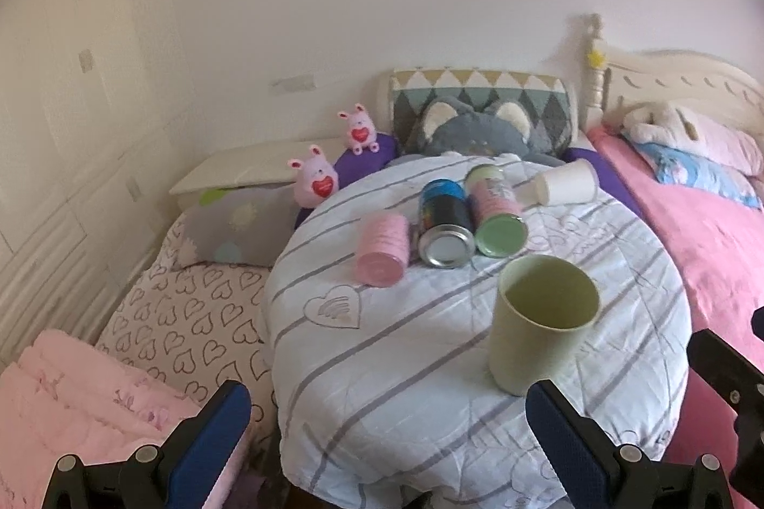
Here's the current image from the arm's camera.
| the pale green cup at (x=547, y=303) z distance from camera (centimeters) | 25.7 |
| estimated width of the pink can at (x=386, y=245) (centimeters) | 5.5 |
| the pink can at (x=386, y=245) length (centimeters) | 8.6 |
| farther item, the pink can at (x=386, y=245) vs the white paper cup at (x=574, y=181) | white paper cup |
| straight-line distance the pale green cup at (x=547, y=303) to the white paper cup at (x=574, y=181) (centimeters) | 27.3 |
